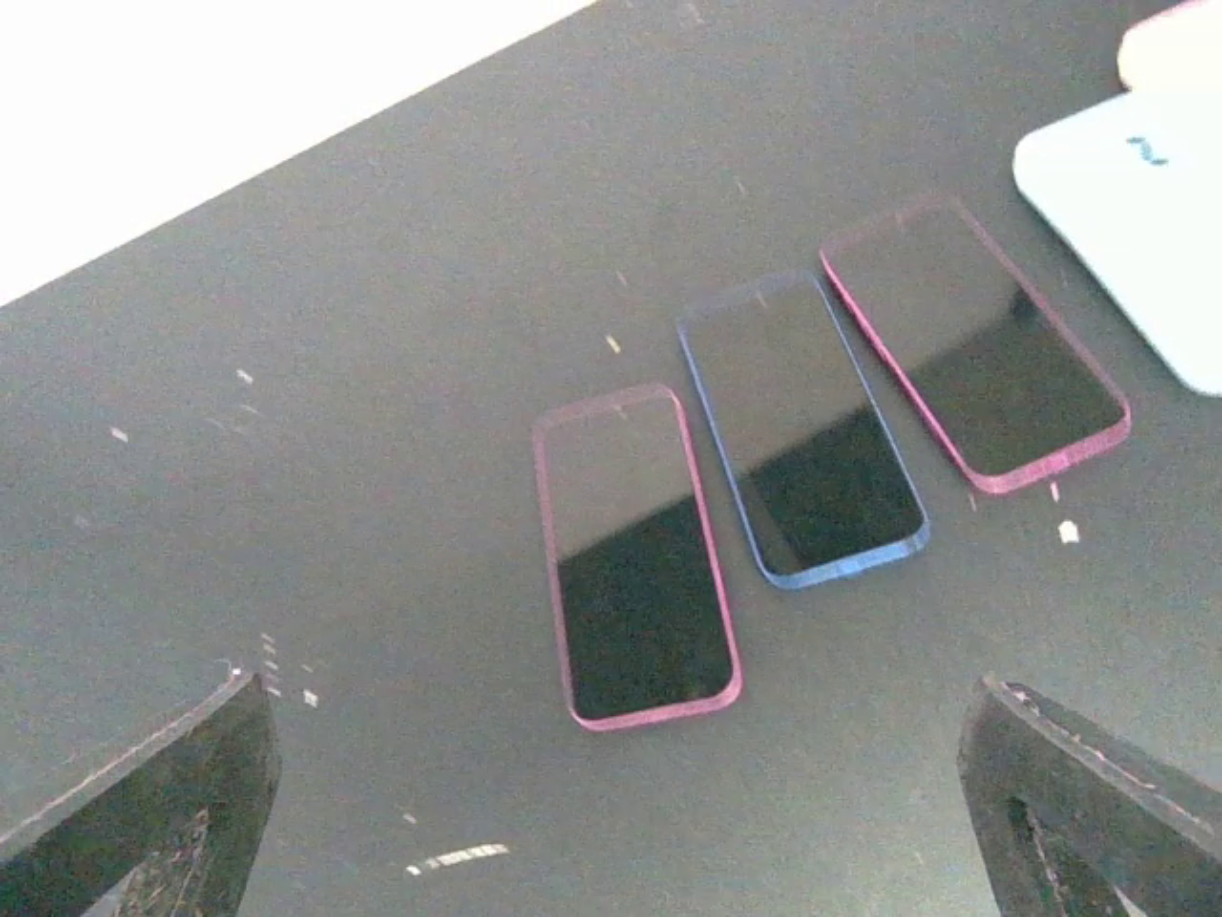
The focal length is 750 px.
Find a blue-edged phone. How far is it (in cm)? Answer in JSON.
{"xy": [802, 426], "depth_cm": 33.4}
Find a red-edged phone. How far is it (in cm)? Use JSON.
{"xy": [974, 342], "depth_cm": 33.3}
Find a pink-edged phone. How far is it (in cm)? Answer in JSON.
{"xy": [634, 554], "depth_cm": 33.3}
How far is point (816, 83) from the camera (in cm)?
43.9
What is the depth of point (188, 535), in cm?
40.0
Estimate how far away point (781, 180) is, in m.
0.411
